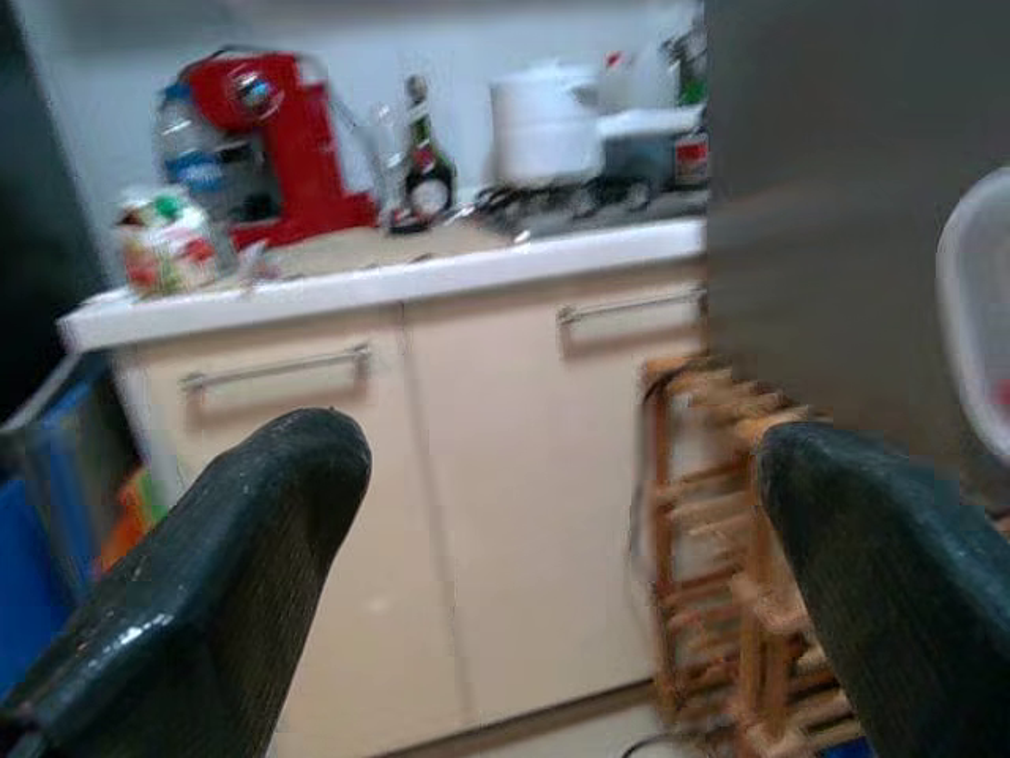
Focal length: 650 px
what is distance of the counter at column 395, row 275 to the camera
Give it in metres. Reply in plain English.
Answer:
The z-distance from the camera to the counter at column 395, row 275 is 0.691 metres.
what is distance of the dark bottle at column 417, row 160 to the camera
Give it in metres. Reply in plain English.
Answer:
The z-distance from the camera to the dark bottle at column 417, row 160 is 1.030 metres.
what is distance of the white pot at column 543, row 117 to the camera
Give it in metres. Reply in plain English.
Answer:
The z-distance from the camera to the white pot at column 543, row 117 is 0.946 metres.
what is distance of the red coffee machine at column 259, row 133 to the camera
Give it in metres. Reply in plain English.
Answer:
The z-distance from the camera to the red coffee machine at column 259, row 133 is 0.890 metres.
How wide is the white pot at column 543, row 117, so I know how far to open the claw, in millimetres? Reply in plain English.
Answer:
Side to side, the width of the white pot at column 543, row 117 is about 159 millimetres.
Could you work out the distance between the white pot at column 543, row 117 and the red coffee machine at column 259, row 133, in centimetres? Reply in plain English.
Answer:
The actual distance between the white pot at column 543, row 117 and the red coffee machine at column 259, row 133 is close to 40.3 centimetres.
